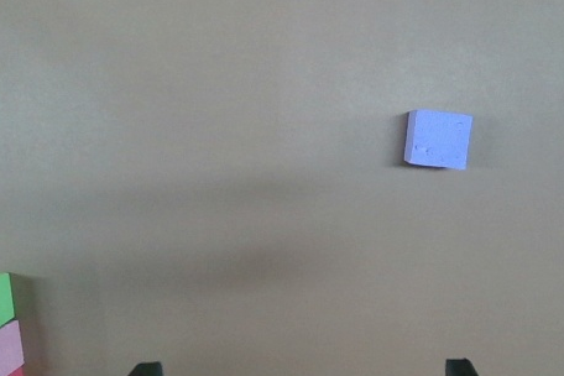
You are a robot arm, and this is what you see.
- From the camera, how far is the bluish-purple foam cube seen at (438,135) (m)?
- The distance from the camera to the bluish-purple foam cube seen at (438,135) is 0.511 m.
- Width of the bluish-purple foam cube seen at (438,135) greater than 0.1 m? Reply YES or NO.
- NO
